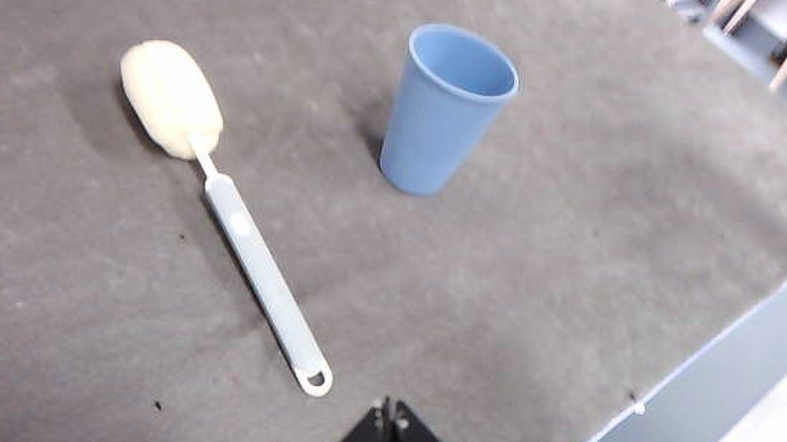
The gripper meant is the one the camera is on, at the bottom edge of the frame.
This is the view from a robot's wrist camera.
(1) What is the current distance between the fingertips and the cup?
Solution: 0.339m
